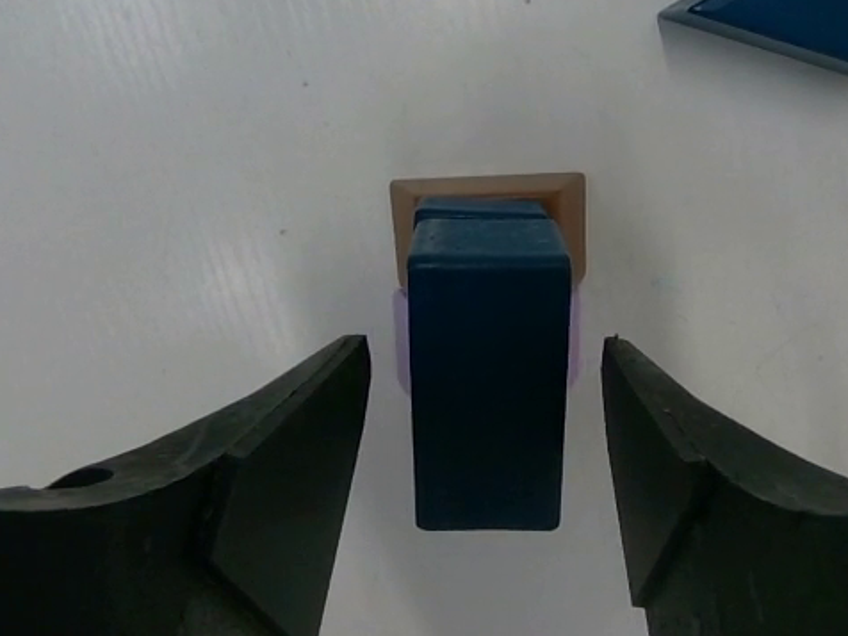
Between the dark blue block near (x=489, y=378) and the loose blue triangular block near (x=806, y=2), which has the larger pixel column number, counting from the image's left edge: the dark blue block near (x=489, y=378) or the loose blue triangular block near (x=806, y=2)? the loose blue triangular block
Scanning the photo from top to bottom, do you reach the dark blue block near (x=489, y=378) after the loose blue triangular block near (x=806, y=2)? yes
Suppose the frame gets spun around a half turn. Would the loose blue triangular block near (x=806, y=2) then be to the left or right of the dark blue block near (x=489, y=378)? left
If this photo were rotated 180 degrees, which would then sit nearer the bottom edge, the loose blue triangular block near (x=806, y=2) or the dark blue block near (x=489, y=378)? the loose blue triangular block
